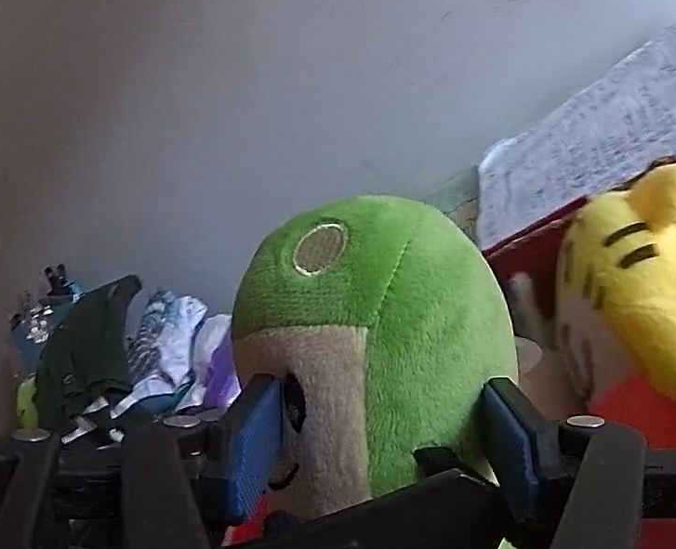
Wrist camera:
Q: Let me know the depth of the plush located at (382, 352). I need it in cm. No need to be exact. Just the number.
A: 13
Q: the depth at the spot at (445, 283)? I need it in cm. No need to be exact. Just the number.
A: 14
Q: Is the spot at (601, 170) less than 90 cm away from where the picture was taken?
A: Yes.
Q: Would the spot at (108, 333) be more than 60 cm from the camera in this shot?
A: Yes.
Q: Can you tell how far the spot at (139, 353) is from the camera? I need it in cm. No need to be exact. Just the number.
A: 84
